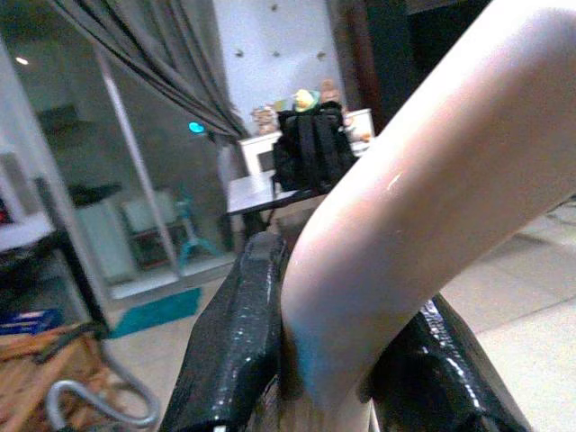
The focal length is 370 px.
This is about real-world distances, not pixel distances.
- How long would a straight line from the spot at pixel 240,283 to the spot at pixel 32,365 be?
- 49.7 in.
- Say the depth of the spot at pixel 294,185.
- 47.0 in.
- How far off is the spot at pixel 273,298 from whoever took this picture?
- 2.5 in.
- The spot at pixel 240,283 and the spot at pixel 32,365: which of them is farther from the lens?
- The spot at pixel 32,365.
